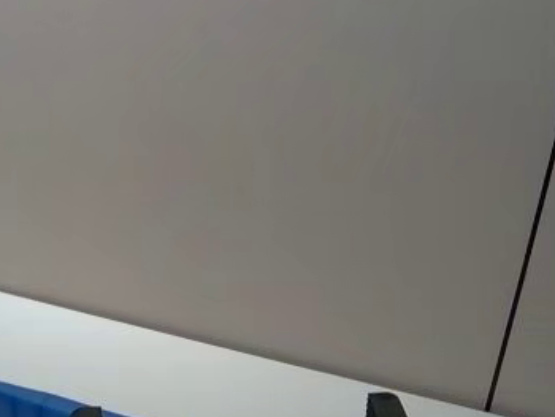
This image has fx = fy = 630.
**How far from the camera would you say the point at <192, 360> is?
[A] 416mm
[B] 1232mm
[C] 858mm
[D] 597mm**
[D] 597mm

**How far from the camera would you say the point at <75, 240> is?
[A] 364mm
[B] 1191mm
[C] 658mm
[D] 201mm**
[C] 658mm

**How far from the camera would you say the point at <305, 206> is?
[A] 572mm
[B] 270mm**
[A] 572mm

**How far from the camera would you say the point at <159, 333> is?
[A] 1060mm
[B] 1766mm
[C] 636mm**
[C] 636mm

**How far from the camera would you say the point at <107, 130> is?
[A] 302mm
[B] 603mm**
[B] 603mm

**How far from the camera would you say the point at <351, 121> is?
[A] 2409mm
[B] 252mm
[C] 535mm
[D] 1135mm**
[C] 535mm

